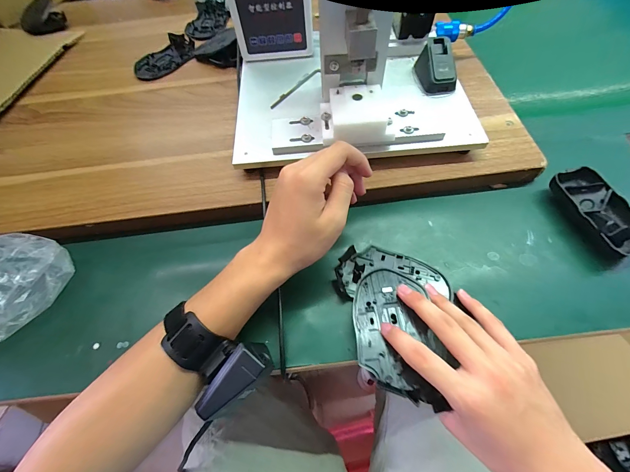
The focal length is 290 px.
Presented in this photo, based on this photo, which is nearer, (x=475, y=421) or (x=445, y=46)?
(x=475, y=421)

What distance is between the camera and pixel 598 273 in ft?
1.028

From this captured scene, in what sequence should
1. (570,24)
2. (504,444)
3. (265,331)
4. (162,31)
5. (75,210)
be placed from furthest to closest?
(570,24)
(162,31)
(75,210)
(265,331)
(504,444)

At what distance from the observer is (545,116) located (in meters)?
0.427

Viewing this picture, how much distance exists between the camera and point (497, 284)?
0.311 meters

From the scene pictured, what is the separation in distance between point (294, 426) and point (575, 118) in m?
0.617

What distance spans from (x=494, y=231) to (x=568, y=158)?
0.525ft

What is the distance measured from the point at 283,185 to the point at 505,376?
0.226 meters

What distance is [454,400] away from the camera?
214 millimetres

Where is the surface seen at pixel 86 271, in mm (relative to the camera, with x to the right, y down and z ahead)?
(-274, 42, 347)

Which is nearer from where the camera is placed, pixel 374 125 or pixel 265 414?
pixel 374 125

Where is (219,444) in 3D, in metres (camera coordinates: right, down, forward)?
(-0.126, 0.275, 0.382)

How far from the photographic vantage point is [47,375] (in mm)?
291

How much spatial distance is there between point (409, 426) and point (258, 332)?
0.270 metres

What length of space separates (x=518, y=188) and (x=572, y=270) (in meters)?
0.111

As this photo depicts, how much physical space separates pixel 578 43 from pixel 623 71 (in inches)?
5.74

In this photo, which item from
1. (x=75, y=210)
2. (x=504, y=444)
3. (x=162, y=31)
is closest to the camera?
(x=504, y=444)

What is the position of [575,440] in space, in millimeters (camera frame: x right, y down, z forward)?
(187, 147, 208)

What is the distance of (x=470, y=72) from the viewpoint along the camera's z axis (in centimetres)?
44.2

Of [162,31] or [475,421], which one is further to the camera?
[162,31]

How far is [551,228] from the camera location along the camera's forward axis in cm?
33.6

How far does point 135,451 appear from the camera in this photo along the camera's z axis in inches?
9.34

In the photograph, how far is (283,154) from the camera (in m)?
0.347
